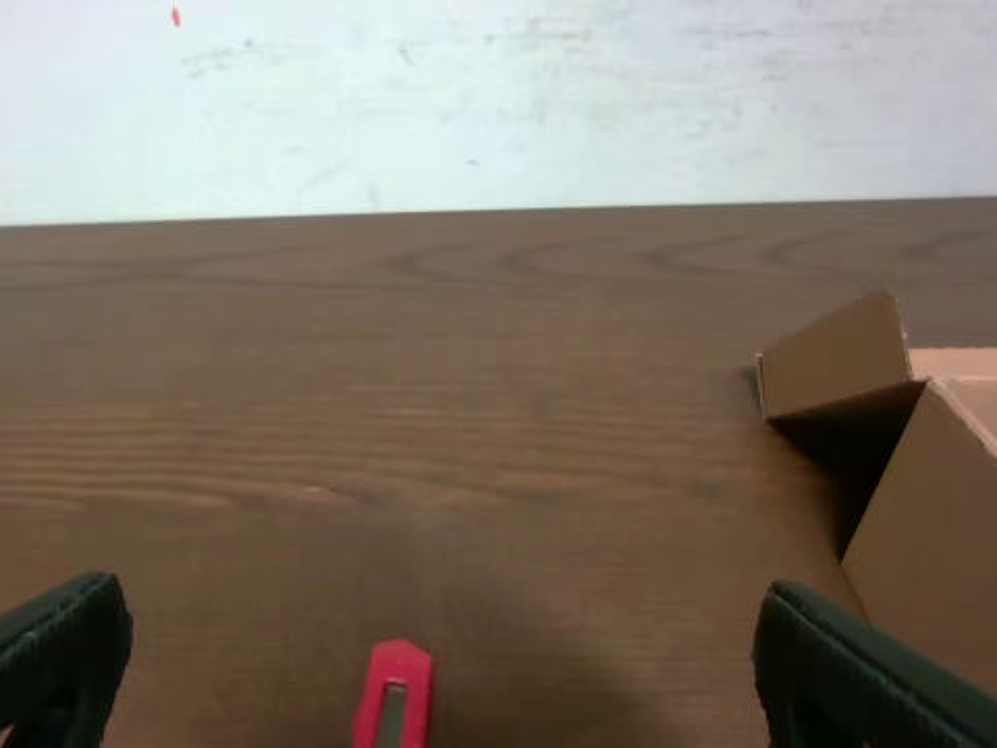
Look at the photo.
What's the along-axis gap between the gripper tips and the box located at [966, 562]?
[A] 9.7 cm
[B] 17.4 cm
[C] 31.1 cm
A
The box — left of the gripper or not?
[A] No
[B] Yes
A
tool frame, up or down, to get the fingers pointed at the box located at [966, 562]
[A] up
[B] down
B
